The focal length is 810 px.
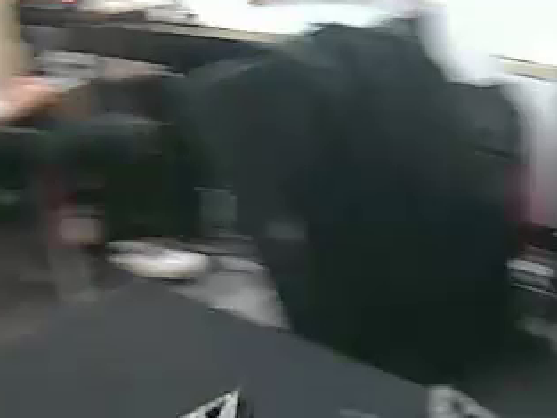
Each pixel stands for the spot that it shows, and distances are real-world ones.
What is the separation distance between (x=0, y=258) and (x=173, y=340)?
1724 mm

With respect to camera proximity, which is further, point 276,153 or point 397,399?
point 276,153

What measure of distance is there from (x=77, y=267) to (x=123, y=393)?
160.8 cm

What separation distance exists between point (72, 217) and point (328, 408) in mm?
1745

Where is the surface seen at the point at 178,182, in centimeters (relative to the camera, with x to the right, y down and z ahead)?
(-28.2, -7.4, 231.5)

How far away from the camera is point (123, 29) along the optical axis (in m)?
2.29

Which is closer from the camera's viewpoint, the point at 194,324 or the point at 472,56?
the point at 194,324

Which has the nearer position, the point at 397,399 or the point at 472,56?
the point at 397,399

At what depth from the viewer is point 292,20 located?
7.165 feet

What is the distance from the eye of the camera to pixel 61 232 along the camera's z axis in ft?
7.20

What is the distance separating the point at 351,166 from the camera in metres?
0.99

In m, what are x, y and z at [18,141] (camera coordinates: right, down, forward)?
(-0.658, -0.169, 2.111)

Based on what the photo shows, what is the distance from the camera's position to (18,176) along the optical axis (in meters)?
2.13

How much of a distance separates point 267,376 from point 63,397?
0.513 feet

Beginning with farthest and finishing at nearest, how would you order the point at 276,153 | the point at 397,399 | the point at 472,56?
the point at 472,56, the point at 276,153, the point at 397,399

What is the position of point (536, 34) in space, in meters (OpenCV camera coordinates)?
(0.611, -0.412, 1.918)

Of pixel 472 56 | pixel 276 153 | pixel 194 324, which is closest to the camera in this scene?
pixel 194 324

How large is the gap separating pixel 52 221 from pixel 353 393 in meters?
1.72

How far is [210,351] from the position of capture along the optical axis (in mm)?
654

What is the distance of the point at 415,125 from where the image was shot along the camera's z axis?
1037mm

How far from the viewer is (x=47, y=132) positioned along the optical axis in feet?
7.00

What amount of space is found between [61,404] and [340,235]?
463 millimetres

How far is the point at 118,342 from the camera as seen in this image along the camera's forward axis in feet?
2.23
